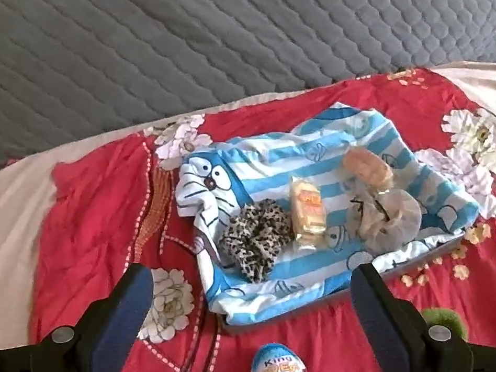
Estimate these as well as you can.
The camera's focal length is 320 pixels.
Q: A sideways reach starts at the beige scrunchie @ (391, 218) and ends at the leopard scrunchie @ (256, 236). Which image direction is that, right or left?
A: left
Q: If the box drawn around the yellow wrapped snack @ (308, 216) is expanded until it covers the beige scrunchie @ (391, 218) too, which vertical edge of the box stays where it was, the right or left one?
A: left
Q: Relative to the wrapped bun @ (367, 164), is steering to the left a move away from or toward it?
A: away from
